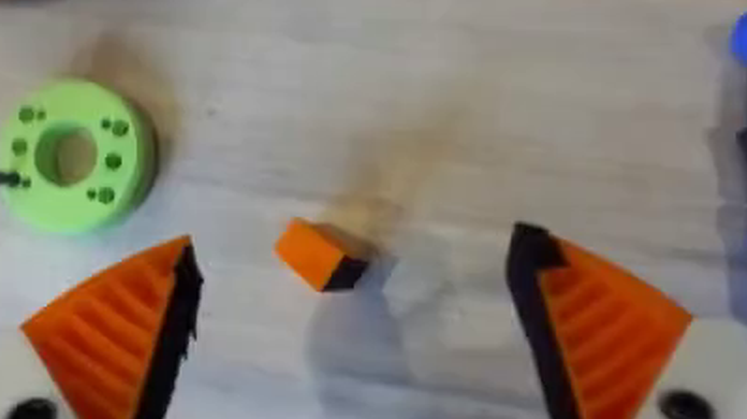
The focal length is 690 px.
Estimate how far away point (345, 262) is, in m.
0.330
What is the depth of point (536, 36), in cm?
36.7
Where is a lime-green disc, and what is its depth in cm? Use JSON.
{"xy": [72, 111], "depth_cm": 38.1}
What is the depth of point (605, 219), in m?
0.350
